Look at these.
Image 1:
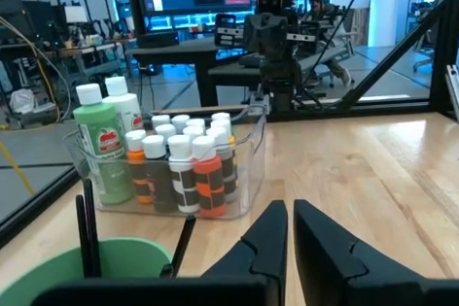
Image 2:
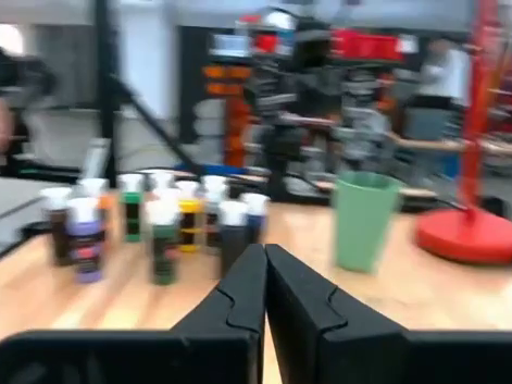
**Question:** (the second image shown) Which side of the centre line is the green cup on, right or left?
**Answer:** Right

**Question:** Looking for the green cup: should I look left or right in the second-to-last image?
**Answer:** Left

